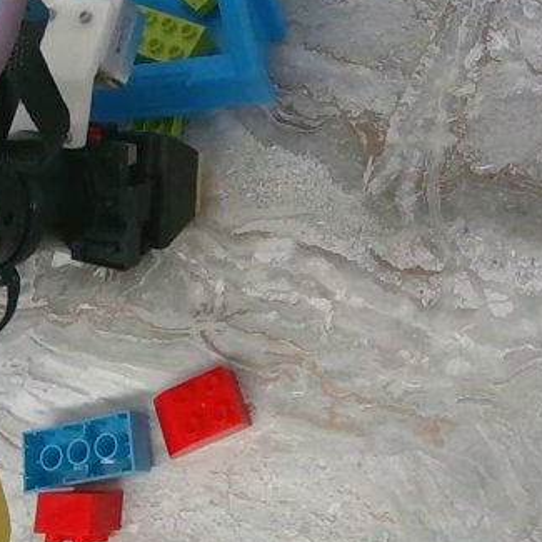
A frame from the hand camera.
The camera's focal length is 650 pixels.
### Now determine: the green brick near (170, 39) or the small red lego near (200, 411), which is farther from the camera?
green brick

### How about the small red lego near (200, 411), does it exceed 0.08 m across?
No

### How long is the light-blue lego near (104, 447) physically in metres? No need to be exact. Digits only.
0.07

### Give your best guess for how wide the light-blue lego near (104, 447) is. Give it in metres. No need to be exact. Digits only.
0.03

